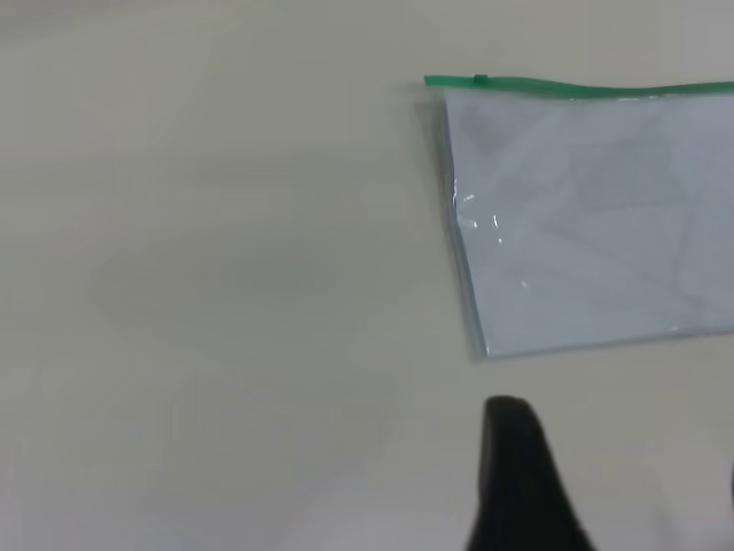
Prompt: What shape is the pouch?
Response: It looks roughly rectangular, though its right end is out of view.

Prompt: I need the actual distance from the bag at (595, 218) to the spot at (235, 310), not the on-screen one. I need it in centimeters. Format: JSON
Response: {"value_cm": 29.5}

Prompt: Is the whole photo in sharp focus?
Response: No, the dark shape at the bottom edge is blurry.

Prompt: What's the distance to the bag at (595, 218) from the camera position? I need it in centimeters. Format: JSON
Response: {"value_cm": 57.1}

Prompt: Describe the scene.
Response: A flat, shiny plastic pouch with a green strip along its top edge lies on a plain pale surface, running off the right side of the photo. A dark, blurry finger-like shape, probably part of the gripper, rises from the bottom edge. The rest of the surface is empty.

